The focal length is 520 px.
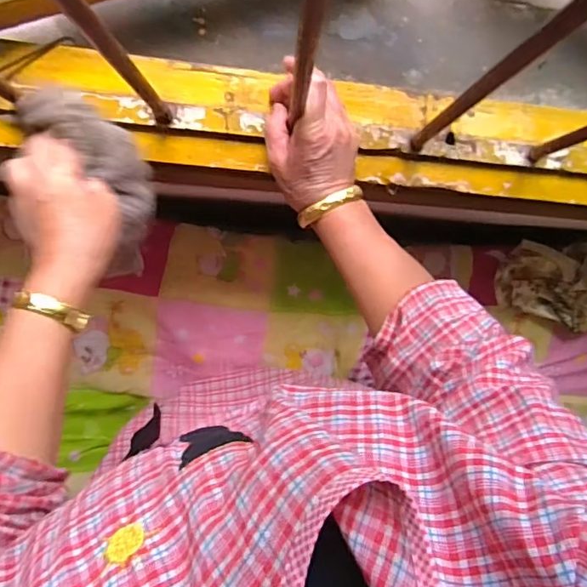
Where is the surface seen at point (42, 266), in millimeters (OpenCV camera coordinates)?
(-177, -20, 395)

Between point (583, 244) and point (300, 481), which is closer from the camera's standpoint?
point (300, 481)

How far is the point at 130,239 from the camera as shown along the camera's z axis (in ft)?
1.568

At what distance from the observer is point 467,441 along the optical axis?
0.764 ft

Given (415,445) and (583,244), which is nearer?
(415,445)

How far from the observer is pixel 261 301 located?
75.4cm

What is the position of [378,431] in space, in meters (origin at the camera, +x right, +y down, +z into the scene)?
(0.045, 0.071, 0.269)

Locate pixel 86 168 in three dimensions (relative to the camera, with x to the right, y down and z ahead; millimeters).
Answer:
(-164, -101, 439)

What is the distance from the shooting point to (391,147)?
49.2 cm

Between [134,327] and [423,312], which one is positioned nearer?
[423,312]

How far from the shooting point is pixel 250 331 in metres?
0.772

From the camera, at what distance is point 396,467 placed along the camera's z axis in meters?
0.250

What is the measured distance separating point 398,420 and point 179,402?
1.675 feet

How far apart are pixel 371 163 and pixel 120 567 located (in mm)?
393

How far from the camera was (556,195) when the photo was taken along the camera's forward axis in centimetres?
50.5

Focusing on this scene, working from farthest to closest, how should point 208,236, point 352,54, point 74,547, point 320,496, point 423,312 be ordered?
point 208,236 → point 352,54 → point 423,312 → point 74,547 → point 320,496

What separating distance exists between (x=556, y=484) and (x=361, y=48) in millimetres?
448

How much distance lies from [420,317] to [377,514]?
0.195 meters

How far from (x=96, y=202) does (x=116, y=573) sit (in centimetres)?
28.4

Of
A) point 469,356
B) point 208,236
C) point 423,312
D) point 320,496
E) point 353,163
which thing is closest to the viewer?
point 320,496

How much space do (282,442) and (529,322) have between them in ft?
2.175

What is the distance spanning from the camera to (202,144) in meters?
0.496

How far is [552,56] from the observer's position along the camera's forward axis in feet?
1.744
